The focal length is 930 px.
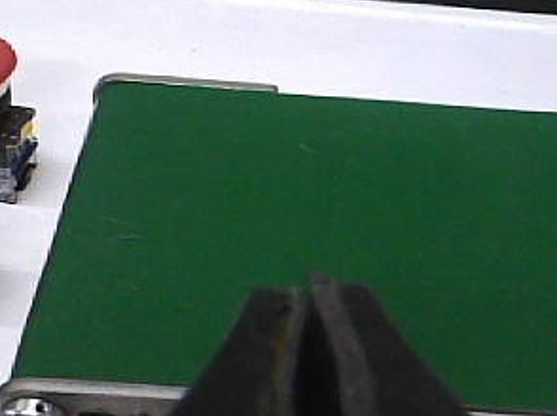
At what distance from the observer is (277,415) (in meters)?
0.086

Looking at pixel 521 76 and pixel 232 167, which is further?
pixel 521 76

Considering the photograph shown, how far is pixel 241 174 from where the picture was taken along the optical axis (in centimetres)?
36.9

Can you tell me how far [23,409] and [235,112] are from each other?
0.505ft

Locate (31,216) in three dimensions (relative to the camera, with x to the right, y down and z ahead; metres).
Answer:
(-0.116, 0.004, 0.440)

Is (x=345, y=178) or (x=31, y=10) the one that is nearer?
(x=345, y=178)

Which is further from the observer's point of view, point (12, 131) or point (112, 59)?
point (112, 59)

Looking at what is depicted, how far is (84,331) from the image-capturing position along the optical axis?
0.316 m

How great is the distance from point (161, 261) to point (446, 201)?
4.46 inches

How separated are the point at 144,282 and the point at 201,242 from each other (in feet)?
0.088

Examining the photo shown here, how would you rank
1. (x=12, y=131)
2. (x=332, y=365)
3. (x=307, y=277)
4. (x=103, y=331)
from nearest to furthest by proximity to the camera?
(x=332, y=365), (x=103, y=331), (x=307, y=277), (x=12, y=131)

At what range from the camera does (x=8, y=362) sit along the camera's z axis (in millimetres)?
388

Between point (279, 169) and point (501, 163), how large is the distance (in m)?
0.092

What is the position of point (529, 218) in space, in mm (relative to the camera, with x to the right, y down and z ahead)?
(97, 4, 360)

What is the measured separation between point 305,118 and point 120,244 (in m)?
0.101

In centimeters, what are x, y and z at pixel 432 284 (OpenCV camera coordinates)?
(5.6, 2.7, 33.6)

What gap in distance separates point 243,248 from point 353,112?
3.55 inches

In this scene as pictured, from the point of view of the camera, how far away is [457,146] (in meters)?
0.387

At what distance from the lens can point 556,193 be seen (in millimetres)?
370

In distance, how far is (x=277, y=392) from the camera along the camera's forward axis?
0.293ft

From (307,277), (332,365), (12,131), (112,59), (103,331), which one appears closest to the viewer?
(332,365)

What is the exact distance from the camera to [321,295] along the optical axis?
115mm

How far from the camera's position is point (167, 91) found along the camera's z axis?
1.311 ft
